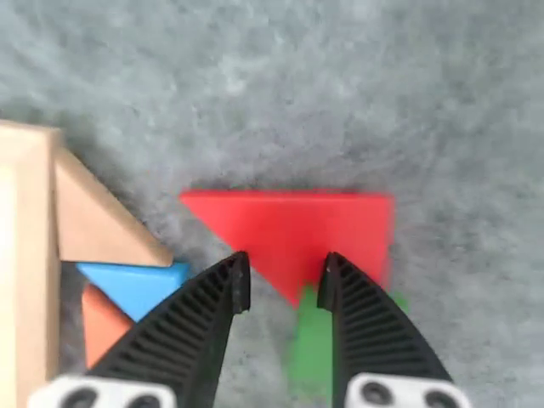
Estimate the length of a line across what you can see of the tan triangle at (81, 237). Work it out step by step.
True size ≈ 2.6 cm
Endpoints: (61, 258), (119, 201)
Size in the image = √((119 − 61)² + (258 − 201)²) = 81 px
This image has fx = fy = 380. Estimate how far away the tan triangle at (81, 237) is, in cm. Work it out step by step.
Depth = focal length × true size / size in the image = 380 × 2.6 / 81 = 12.2 cm
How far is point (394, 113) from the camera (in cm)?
13.1
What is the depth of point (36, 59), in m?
0.12
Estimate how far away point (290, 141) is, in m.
0.13
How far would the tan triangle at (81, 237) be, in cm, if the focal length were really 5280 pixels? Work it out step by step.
Depth = focal length × true size / size in the image = 5280 × 2.6 / 81 = 169.5 cm
